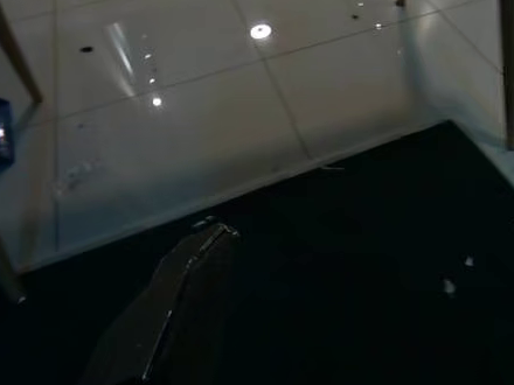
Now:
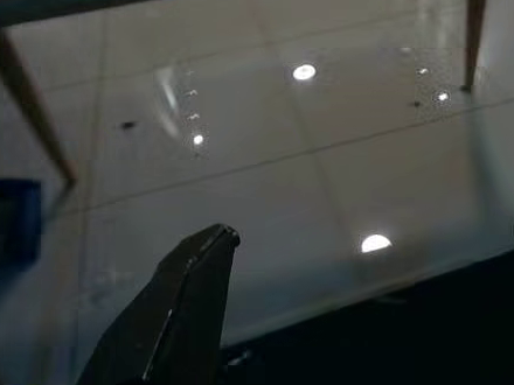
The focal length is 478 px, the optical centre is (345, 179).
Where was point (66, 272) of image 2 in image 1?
[42, 169]
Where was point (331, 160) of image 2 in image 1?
[278, 66]
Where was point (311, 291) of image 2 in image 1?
[264, 166]
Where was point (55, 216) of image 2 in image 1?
[26, 127]
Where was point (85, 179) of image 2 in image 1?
[51, 95]
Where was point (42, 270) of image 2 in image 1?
[20, 169]
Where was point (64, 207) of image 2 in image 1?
[34, 119]
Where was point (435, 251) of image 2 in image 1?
[370, 129]
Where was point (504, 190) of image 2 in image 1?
[430, 80]
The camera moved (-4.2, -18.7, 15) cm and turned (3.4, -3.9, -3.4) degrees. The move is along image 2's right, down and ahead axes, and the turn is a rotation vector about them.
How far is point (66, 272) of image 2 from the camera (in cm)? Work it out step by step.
Same point in image 1: (42, 169)
Lens distortion: small
Corrected for the turn = (42, 169) rotated by (-3.4, 3.9, 3.4) degrees = (86, 181)
Disparity in y = 181 - 272 = -91 px
Pixels from centre = 181 - 179 = 2 px
Depth = (focal length × move down - pixels from centre × move ahead) / disparity = (478 × (-18.7) - 2 × 15) / (-91) = (-8938.6 - 30) / (-91) = -8968.6 / (-91) = 98.6 cm
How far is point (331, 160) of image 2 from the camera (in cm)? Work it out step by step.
Same point in image 1: (278, 66)
Lens distortion: small
Corrected for the turn = (278, 66) rotated by (-3.4, 3.9, 3.4) degrees = (317, 93)
Disparity in y = 93 - 160 = -67 px
Pixels from centre = 93 - 179 = -86 px
Depth = (focal length × move down - pixels from centre × move ahead) / disparity = (478 × (-18.7) - (-86) × 15) / (-67) = (-8938.6 - (-1290)) / (-67) = -7648.6 / (-67) = 114.2 cm
